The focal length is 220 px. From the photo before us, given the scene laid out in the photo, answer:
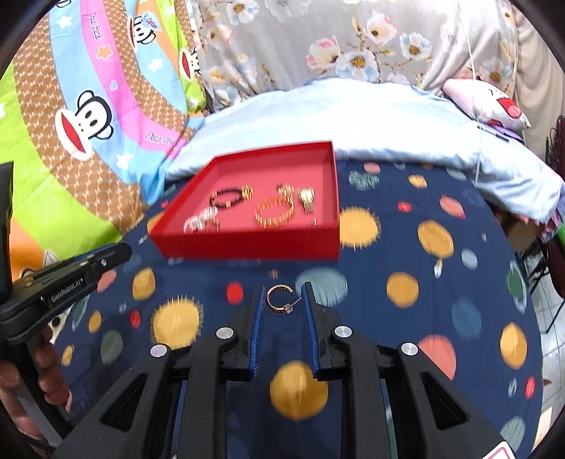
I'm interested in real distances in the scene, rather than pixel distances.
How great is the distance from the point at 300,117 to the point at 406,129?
305mm

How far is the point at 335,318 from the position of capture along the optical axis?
9.0 centimetres

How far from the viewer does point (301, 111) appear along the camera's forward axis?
0.640 metres

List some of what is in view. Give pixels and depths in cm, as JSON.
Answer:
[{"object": "red tray", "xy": [247, 244], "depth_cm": 22.7}]

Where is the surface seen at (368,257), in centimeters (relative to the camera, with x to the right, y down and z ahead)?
(9.1, 2.1, 22.2)

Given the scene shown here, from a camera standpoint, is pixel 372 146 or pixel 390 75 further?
pixel 390 75

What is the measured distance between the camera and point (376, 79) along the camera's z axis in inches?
32.10

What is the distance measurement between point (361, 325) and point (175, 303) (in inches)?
7.87

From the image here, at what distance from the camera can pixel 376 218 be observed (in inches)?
10.39

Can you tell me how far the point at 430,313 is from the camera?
0.525 feet

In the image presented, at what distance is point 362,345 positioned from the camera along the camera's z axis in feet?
0.225

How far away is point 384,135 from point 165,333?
511 mm

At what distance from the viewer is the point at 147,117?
21.37 inches

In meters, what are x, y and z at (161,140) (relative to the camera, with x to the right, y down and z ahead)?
(-0.366, -0.291, 0.535)

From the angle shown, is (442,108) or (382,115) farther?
(442,108)

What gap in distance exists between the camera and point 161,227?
0.899 ft

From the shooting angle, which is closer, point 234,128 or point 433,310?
point 433,310

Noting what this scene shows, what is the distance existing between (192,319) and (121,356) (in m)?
0.111
